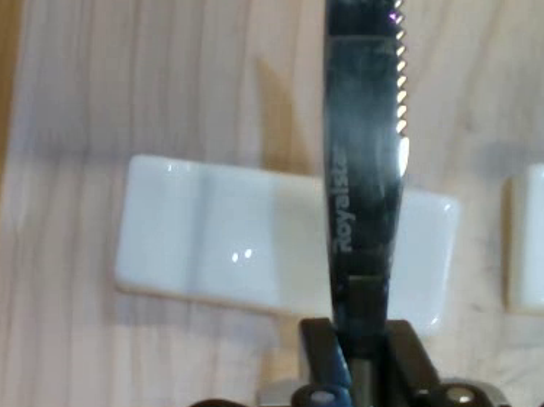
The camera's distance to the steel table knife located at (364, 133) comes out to 16.3 cm.
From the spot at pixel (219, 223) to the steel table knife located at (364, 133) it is 12.2 cm.
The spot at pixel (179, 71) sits 30.8 cm from the camera.
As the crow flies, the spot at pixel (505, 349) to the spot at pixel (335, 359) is 13.3 cm.
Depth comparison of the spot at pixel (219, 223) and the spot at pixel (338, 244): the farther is the spot at pixel (219, 223).
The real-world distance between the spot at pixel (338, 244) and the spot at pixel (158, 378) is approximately 13.9 cm.
